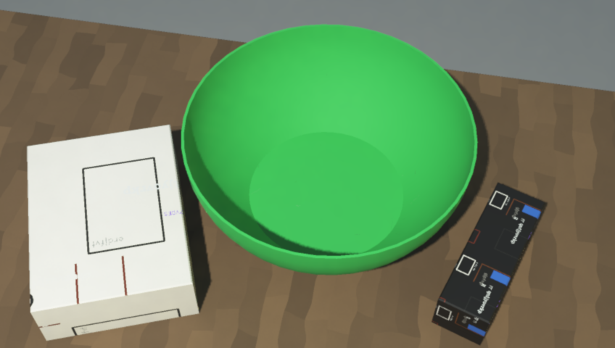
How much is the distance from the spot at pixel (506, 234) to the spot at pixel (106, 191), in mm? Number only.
243
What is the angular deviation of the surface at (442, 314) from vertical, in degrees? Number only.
0
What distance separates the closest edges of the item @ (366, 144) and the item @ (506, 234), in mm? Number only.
21
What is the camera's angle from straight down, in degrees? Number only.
35
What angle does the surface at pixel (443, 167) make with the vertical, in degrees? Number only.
34
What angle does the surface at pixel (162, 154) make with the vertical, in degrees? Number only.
90
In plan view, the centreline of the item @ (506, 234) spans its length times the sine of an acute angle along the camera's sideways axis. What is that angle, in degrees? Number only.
28
